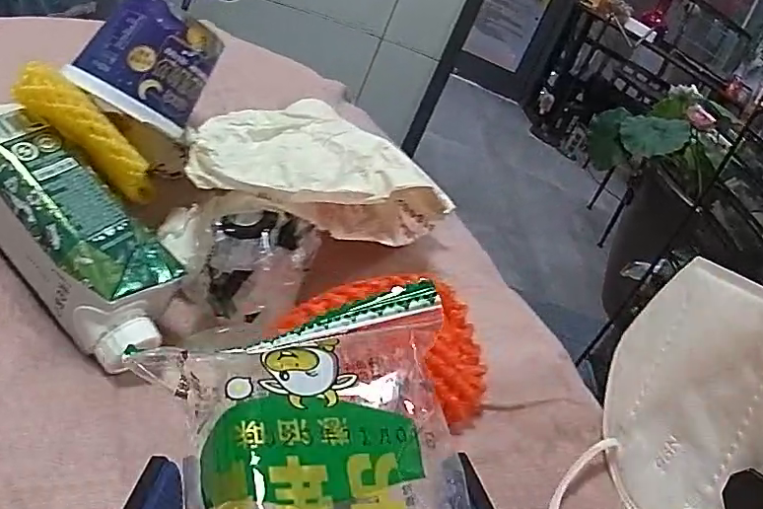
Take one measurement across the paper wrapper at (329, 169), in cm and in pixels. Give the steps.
Physical size: about 13.6 cm
Edge pixels: (205, 123), (447, 213)
Size in pixels = sqrt((447 - 205)^2 + (213 - 123)^2) = 258 px
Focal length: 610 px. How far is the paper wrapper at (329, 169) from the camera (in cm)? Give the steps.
Depth = focal length * physical size / size in pixels = 610 * 13.6 / 258 = 32.2 cm
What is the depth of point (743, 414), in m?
0.161
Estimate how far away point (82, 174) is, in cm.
25.5
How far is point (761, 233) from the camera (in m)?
0.988
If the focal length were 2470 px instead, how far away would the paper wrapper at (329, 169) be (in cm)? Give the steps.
Depth = focal length * physical size / size in pixels = 2470 * 13.6 / 258 = 130.2 cm
